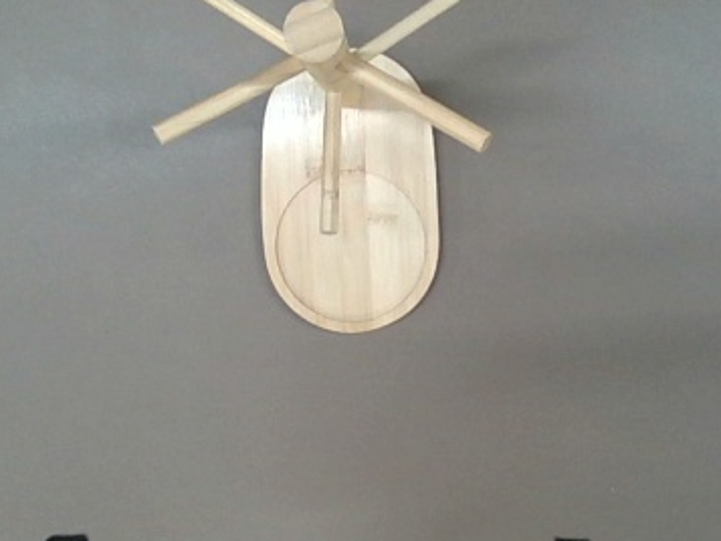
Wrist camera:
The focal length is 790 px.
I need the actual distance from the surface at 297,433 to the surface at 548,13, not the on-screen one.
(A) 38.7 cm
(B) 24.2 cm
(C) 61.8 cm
(A) 38.7 cm

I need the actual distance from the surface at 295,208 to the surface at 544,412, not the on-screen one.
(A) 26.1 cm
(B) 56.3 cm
(A) 26.1 cm

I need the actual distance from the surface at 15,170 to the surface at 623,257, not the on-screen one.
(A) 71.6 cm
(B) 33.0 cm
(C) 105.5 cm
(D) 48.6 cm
(D) 48.6 cm

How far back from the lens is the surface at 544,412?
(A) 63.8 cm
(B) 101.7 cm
(A) 63.8 cm

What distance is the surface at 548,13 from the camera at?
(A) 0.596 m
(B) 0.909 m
(A) 0.596 m

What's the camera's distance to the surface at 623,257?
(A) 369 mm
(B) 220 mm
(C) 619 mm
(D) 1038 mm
(C) 619 mm

